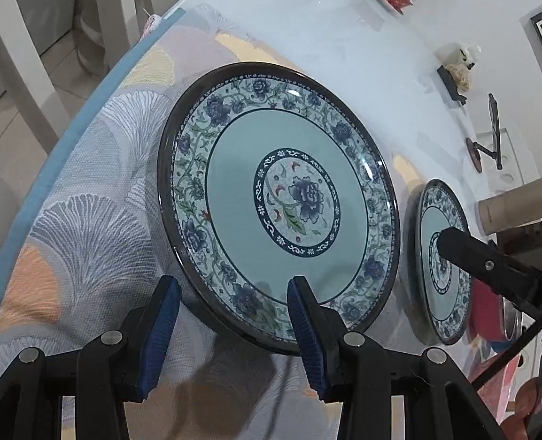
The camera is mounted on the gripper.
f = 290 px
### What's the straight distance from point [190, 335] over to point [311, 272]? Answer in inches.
3.0

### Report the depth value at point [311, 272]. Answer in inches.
6.4

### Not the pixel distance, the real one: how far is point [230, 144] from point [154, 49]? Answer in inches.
2.9

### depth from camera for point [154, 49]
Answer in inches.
5.4

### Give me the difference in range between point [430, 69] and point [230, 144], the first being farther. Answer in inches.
16.9

